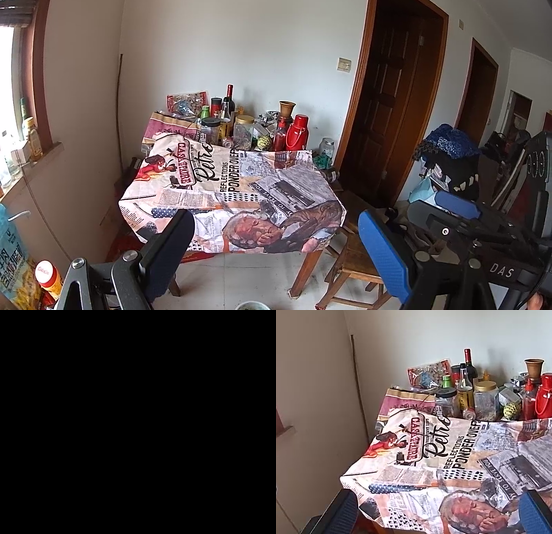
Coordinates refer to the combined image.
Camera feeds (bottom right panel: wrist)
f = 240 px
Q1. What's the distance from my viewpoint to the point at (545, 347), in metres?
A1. Depth: 1.025 metres.

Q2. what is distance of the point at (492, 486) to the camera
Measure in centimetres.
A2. Looks like 61.1 centimetres.

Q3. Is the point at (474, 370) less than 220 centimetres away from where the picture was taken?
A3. yep

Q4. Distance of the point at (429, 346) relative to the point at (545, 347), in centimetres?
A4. About 61.3 centimetres apart.

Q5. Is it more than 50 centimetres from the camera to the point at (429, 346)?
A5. yep

